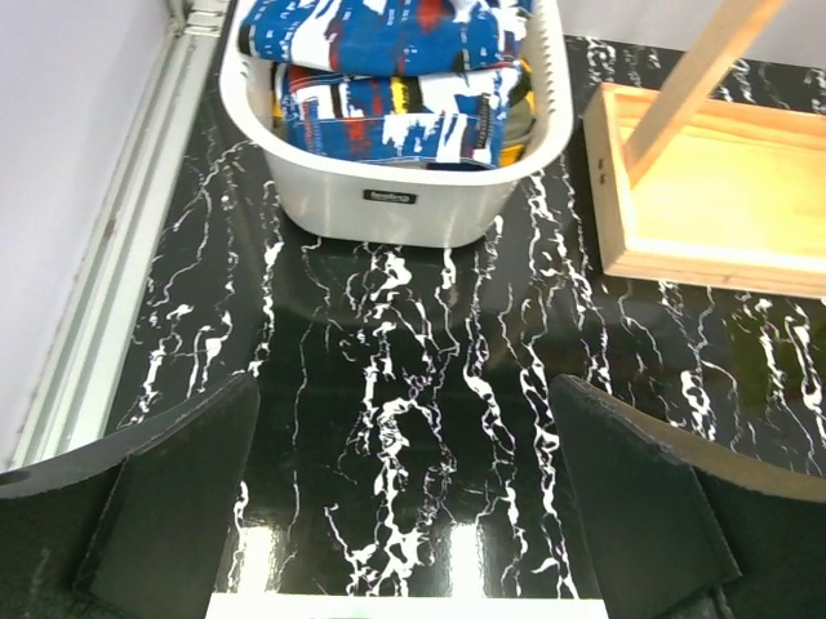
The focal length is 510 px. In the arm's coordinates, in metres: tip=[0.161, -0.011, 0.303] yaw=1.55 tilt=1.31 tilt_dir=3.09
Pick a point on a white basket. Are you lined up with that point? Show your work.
White basket: at (431, 209)
Where the gripper would land if it went straight down: (368, 490)
Error right in the image ~ 0.040 m
Error up in the image ~ 0.228 m
Image right, in the arm's axes = (cos(yaw), sin(yaw)) = (cos(1.55), sin(1.55)) = (0.021, 1.000)
Image up, in the arm's axes = (-sin(yaw), cos(yaw)) = (-1.000, 0.021)
Move = error right * image right + error up * image up = 0.040 * (0.021, 1.000) + 0.228 * (-1.000, 0.021) = (-0.227, 0.045) m
New position = tip + move = (0.161, -0.011) + (-0.227, 0.045) = (-0.066, 0.034) m
Length of the move = sqrt((-0.227)**2 + 0.045**2) = 0.231 m
Lined up (within 0.02 m)? 0.231 >= 0.02, so no
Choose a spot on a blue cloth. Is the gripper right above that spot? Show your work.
Blue cloth: at (351, 38)
Where the gripper would land if it went straight down: (368, 490)
Error right in the image ~ -0.038 m
Error up in the image ~ 0.331 m
Image right, in the arm's axes = (cos(yaw), sin(yaw)) = (cos(1.55), sin(1.55)) = (0.021, 1.000)
Image up, in the arm's axes = (-sin(yaw), cos(yaw)) = (-1.000, 0.021)
Move = error right * image right + error up * image up = -0.038 * (0.021, 1.000) + 0.331 * (-1.000, 0.021) = (-0.332, -0.031) m
New position = tip + move = (0.161, -0.011) + (-0.332, -0.031) = (-0.171, -0.042) m
Length of the move = sqrt((-0.332)**2 + (-0.031)**2) = 0.333 m
Lined up (within 0.02 m)? 0.333 >= 0.02, so no
